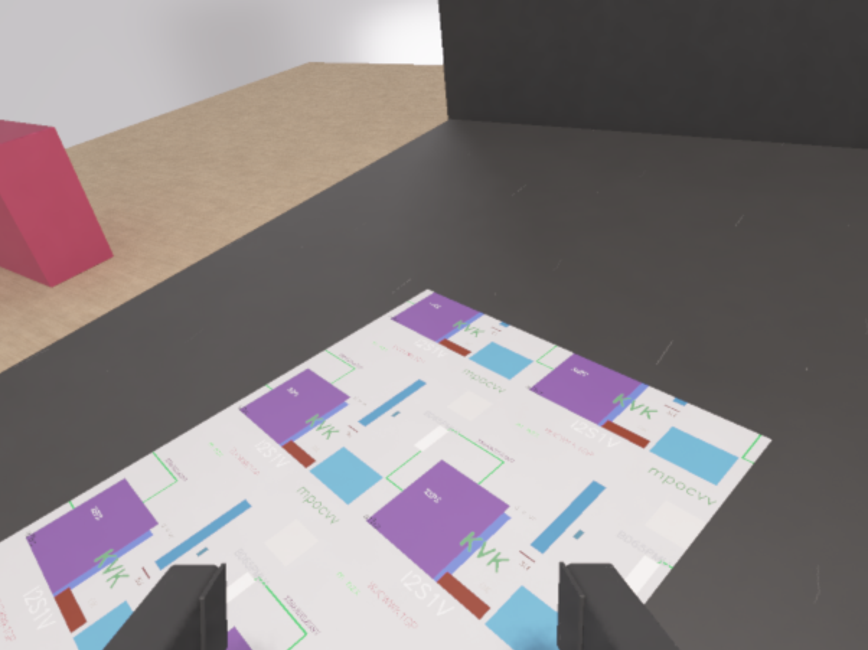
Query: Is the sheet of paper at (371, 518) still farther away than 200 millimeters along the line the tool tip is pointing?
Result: no
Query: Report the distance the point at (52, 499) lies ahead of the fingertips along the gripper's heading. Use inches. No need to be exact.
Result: ~5 inches
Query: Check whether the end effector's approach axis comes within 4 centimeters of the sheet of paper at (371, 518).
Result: yes
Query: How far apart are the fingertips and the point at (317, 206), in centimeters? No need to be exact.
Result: ~43 centimeters
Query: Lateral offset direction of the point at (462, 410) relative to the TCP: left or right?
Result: right
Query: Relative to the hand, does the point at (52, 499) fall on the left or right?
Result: left
